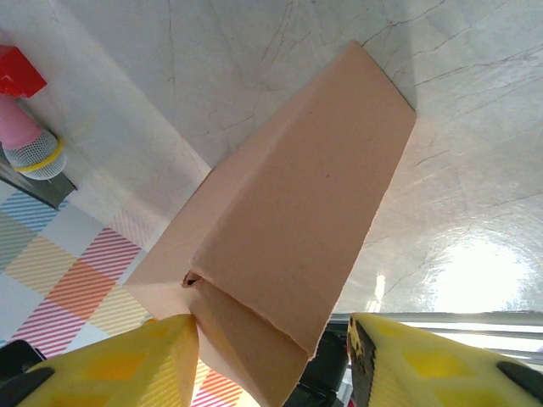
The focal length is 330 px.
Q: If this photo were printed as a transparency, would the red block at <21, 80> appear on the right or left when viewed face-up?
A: left
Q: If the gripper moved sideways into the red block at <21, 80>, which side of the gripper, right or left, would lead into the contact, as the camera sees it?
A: left
